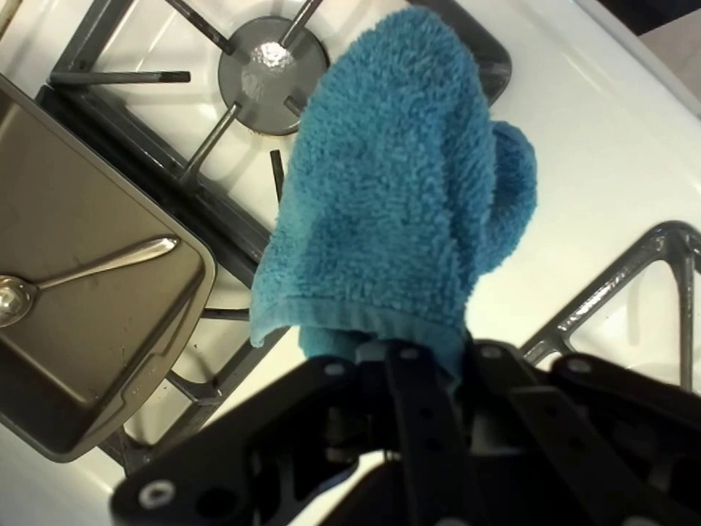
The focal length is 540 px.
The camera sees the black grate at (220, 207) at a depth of 410 mm.
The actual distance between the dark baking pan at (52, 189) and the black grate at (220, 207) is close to 125 mm.
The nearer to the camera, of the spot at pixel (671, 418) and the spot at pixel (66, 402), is the spot at pixel (671, 418).
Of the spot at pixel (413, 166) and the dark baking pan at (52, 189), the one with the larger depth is the dark baking pan at (52, 189).
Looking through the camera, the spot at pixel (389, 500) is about 84 mm away.
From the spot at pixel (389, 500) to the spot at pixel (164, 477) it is 37 mm.
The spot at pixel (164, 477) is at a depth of 86 mm.
